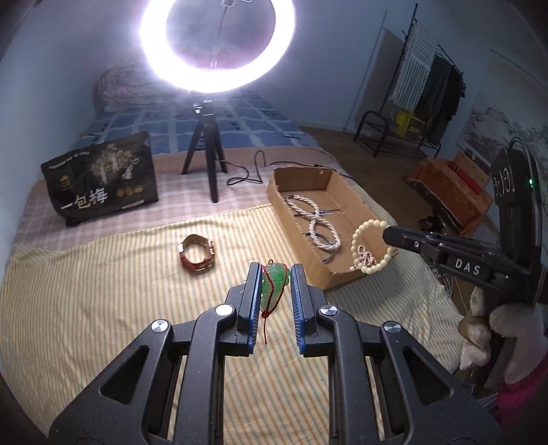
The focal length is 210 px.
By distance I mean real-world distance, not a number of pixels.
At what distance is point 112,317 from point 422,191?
193.8cm

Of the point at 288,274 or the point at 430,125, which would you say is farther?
the point at 430,125

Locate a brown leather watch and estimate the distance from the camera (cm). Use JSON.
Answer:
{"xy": [198, 254], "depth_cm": 32.4}

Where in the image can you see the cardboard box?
(291, 212)

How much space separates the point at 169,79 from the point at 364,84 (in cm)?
218.0

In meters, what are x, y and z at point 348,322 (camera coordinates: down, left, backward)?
(0.039, -0.027, -0.067)

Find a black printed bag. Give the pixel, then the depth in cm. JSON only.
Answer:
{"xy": [102, 181], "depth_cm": 28.9}

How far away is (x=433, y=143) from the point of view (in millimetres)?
1980

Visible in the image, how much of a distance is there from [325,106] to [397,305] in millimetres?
1985

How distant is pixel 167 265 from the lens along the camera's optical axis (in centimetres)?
29.5

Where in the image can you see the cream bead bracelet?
[368,246]

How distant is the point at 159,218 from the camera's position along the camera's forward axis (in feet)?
1.175

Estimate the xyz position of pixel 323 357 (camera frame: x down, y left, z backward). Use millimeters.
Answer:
(199, -69, -241)

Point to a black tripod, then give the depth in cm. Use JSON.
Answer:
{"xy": [210, 142], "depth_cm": 38.2}

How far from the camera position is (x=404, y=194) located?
4.577ft

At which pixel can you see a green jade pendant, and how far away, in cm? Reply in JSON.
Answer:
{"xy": [274, 279], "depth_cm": 11.8}

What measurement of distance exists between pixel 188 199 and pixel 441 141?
343.1cm

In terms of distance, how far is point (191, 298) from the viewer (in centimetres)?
26.8

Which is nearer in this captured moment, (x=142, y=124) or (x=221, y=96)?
(x=142, y=124)

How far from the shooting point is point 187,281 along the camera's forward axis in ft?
0.938

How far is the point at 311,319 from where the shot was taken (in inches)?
2.81

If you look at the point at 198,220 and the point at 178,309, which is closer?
the point at 178,309

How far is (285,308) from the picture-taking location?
289mm
